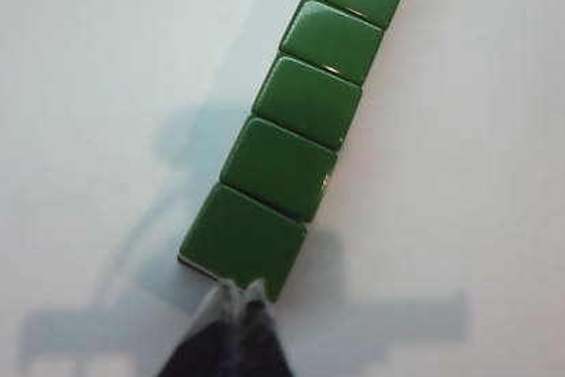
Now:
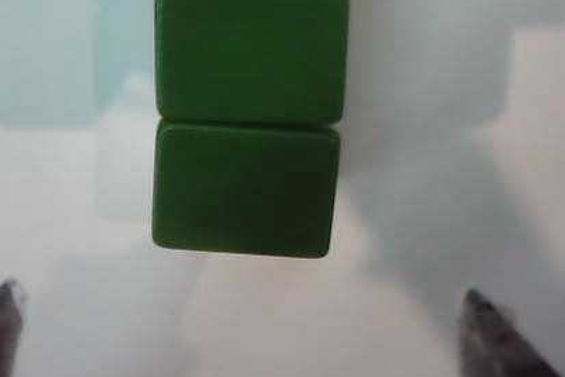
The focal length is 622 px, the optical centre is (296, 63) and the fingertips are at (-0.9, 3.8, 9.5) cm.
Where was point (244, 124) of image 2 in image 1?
[259, 201]
